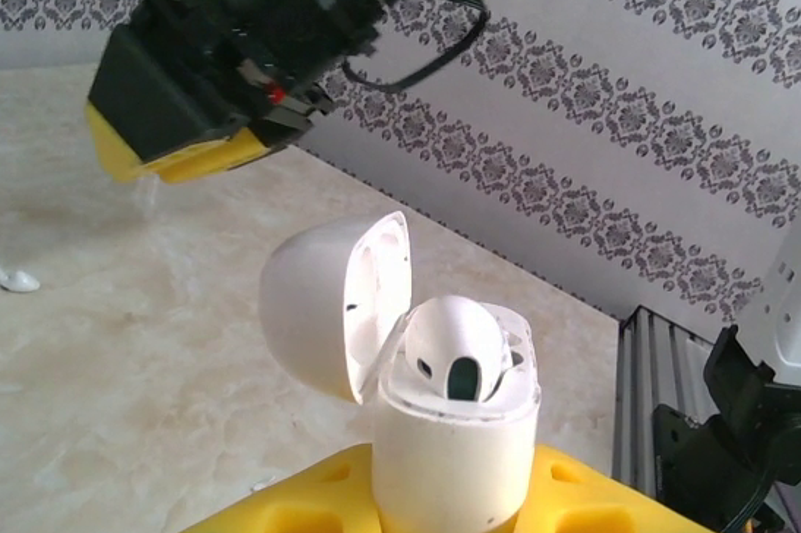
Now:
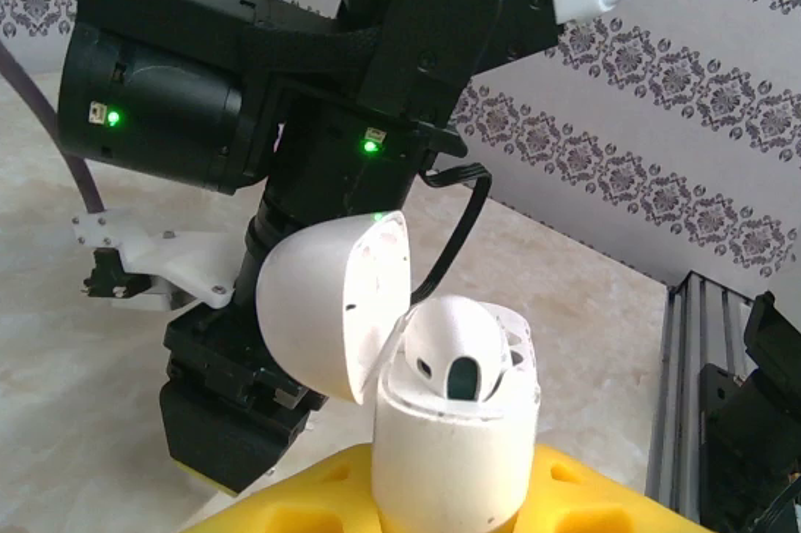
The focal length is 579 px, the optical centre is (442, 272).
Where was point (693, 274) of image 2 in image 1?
[641, 308]
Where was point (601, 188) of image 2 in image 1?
[555, 220]
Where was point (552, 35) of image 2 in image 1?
moved
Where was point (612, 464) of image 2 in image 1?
hidden
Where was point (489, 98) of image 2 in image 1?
[447, 125]
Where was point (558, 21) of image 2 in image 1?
moved
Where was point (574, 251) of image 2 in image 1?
[529, 284]
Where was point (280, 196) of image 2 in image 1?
moved
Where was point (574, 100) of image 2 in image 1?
[532, 132]
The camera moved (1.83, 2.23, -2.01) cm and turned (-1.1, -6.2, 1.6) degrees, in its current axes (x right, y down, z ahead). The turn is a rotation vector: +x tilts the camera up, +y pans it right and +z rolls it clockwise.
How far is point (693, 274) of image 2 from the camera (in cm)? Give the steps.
Same point in image 1: (641, 308)
Lens distortion: small
Without the rotation = (641, 308) rotated by (1.1, 6.2, -1.6) degrees = (715, 291)
Disparity in x = 715 − 693 = 22 px
Pixels from centre = 715 − 442 = 273 px
Depth = (focal length × move right − pixels from centre × move ahead) / disparity = (579 × 1.83 − 273 × (-2.01)) / 22 = (1059.57 − (-548.73)) / 22 = 1608.3 / 22 = 73.1 cm
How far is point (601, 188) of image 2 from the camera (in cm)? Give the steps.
Same point in image 1: (555, 220)
Lens distortion: small
Without the rotation = (555, 220) rotated by (1.1, 6.2, -1.6) degrees = (620, 203)
Disparity in x = 620 − 601 = 19 px
Pixels from centre = 620 − 442 = 178 px
Depth = (focal length × move right − pixels from centre × move ahead) / disparity = (579 × 1.83 − 178 × (-2.01)) / 19 = (1059.57 − (-357.78)) / 19 = 1417.35 / 19 = 74.6 cm
